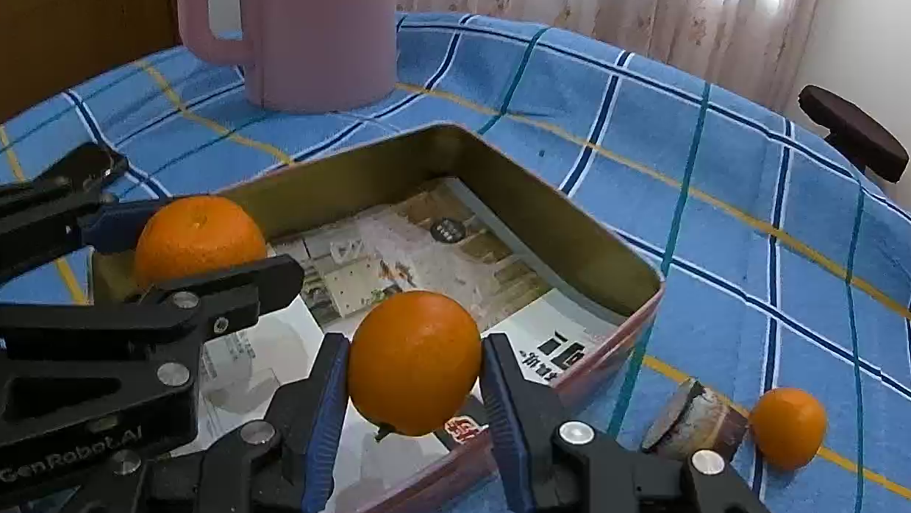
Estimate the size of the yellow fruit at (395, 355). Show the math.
Physical size ≈ 3.2 cm
Edges: (352, 341), (474, 382)
Size in the image = √((474 − 352)² + (382 − 341)²) = 129 px
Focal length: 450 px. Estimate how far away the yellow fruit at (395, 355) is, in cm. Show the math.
Depth = focal length × physical size / size in the image = 450 × 3.2 / 129 = 11.2 cm
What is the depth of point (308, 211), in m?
0.228
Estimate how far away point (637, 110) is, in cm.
31.1
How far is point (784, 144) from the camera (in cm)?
25.5
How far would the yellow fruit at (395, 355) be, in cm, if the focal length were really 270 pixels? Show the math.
Depth = focal length × physical size / size in the image = 270 × 3.2 / 129 = 6.7 cm
